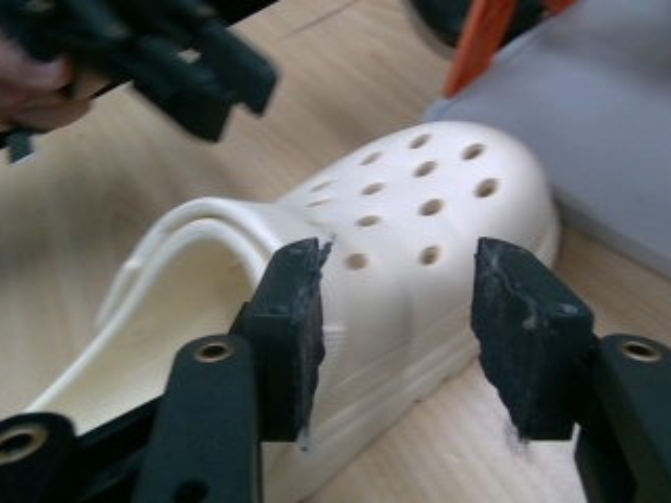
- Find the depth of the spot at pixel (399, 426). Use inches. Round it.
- 7in
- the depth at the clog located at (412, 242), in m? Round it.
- 0.16m
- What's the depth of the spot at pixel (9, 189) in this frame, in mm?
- 371mm
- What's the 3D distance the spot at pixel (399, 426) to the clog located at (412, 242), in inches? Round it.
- 3in
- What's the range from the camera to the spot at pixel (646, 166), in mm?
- 215mm
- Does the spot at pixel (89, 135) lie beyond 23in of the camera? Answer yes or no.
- no
